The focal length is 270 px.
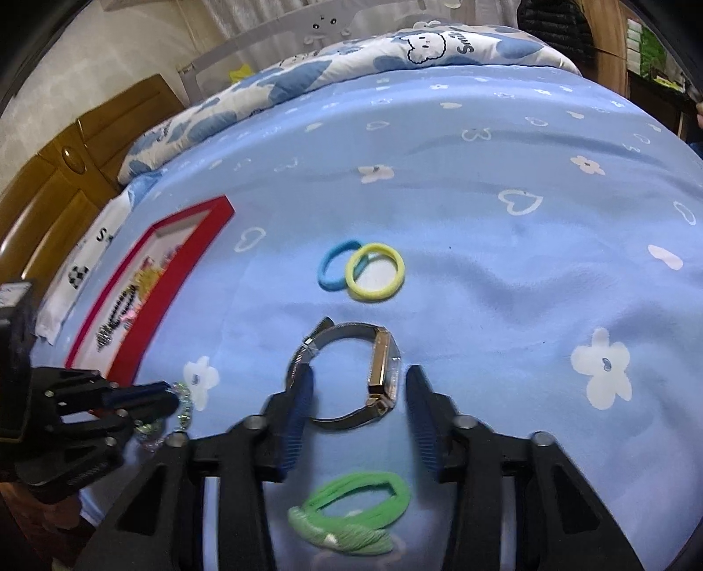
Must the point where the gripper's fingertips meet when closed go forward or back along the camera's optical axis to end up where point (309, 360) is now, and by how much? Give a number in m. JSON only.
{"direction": "forward", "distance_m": 0.019}

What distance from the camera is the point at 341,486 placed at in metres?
0.096

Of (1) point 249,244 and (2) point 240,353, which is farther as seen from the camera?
(1) point 249,244

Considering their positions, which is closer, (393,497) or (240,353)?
(393,497)

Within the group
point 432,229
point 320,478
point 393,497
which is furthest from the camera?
point 432,229

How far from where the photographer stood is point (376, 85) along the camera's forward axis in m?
0.543

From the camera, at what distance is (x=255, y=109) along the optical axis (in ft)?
2.373

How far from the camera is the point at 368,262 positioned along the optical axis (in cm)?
17.4

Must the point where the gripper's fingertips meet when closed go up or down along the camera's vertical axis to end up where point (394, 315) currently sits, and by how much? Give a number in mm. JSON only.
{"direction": "up", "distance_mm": 29}

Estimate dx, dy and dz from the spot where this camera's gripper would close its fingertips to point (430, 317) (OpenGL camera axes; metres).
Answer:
(0.039, 0.028, -0.013)

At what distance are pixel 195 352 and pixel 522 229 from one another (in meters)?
0.256

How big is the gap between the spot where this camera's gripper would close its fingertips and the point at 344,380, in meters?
0.010

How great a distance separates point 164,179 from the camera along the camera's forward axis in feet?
2.101

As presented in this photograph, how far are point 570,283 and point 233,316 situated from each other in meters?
0.226

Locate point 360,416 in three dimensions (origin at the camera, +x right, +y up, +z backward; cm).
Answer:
(0.2, -5.3, -11.7)

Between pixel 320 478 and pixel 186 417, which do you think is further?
pixel 186 417

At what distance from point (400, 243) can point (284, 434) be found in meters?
0.147

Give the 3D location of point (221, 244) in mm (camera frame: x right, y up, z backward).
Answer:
(-146, 62, -265)

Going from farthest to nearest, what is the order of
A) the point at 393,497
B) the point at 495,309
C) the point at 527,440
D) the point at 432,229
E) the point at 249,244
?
1. the point at 249,244
2. the point at 432,229
3. the point at 495,309
4. the point at 393,497
5. the point at 527,440

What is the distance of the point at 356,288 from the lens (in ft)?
0.528

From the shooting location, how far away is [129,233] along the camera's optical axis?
18.69 inches

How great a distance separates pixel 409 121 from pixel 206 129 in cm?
85.7

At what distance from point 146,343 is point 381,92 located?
2.104 feet

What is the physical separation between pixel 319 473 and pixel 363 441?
27mm

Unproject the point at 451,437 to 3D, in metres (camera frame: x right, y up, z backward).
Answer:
(0.028, -0.040, -0.069)

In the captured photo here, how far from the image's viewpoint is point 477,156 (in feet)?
0.758

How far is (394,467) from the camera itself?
101 millimetres
